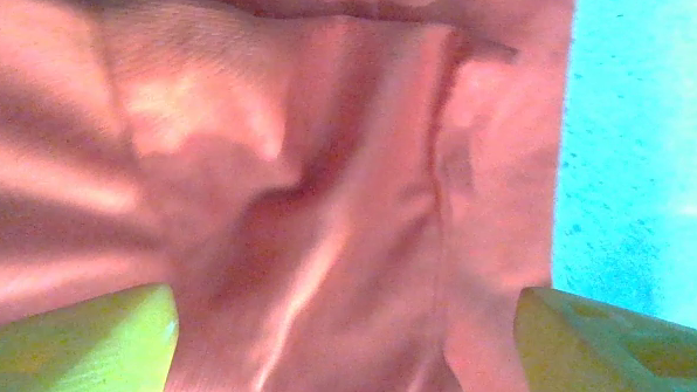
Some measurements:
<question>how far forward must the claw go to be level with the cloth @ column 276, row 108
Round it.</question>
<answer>2 in</answer>
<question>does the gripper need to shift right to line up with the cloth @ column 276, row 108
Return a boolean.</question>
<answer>false</answer>
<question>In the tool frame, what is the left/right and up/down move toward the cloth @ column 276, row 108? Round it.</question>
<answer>left by 1 in; up by 1 in</answer>
